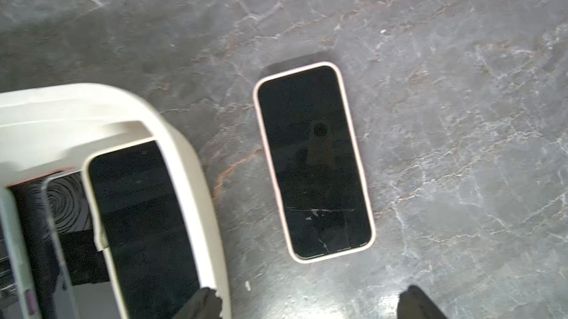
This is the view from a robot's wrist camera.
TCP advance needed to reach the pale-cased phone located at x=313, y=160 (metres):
0.15
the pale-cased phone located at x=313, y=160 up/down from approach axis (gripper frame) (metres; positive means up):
-0.04
